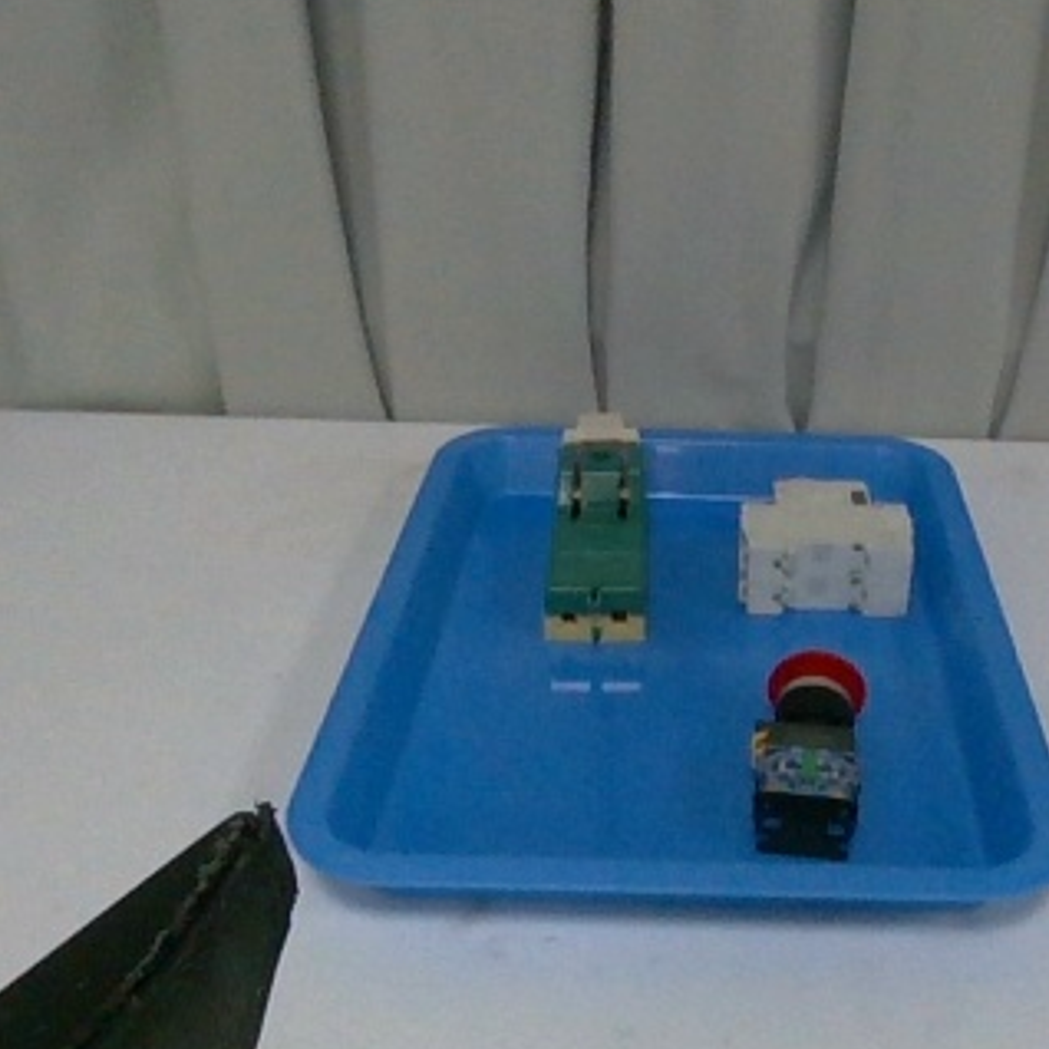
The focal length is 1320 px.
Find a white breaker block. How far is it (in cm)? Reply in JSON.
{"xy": [816, 552], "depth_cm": 57.8}
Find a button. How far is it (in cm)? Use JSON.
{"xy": [813, 757], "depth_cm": 45.8}
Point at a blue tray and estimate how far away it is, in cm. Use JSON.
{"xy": [437, 793], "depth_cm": 48.8}
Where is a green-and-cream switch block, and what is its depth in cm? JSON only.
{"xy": [592, 552], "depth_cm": 57.8}
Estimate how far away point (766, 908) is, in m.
0.44
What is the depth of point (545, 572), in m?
0.62
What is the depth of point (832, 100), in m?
0.64
